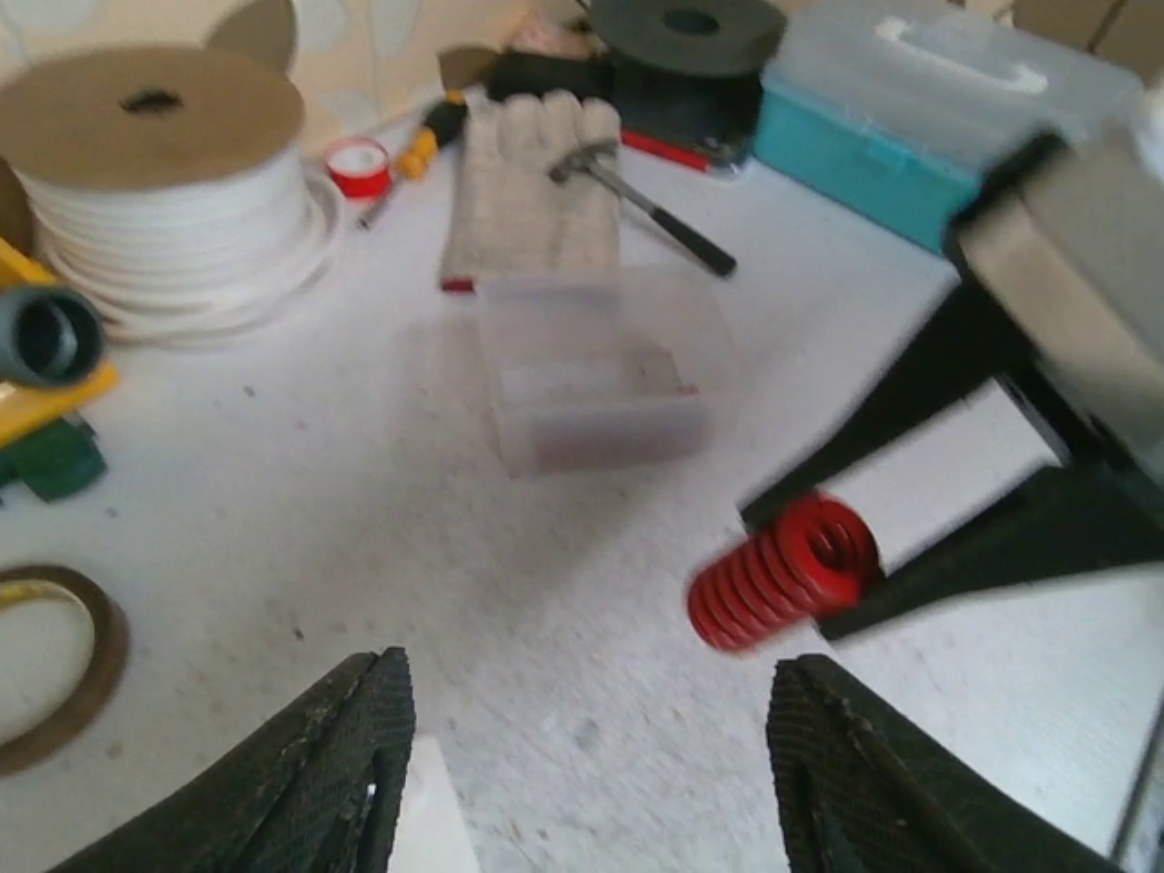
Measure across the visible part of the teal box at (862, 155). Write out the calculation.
Real size ≈ 6.9 cm
Opposite edges: (841, 201), (876, 127)
Apparent size = √((876 - 841)² + (201 - 127)²) = 82 px
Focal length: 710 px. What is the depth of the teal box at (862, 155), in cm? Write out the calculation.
Distance = focal length × real size / apparent size = 710 × 6.9 / 82 = 59.7 cm
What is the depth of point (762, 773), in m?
0.35
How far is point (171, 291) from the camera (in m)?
0.44
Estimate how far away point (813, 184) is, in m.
0.64
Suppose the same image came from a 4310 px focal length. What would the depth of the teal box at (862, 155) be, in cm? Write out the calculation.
Distance = focal length × real size / apparent size = 4310 × 6.9 / 82 = 362.7 cm
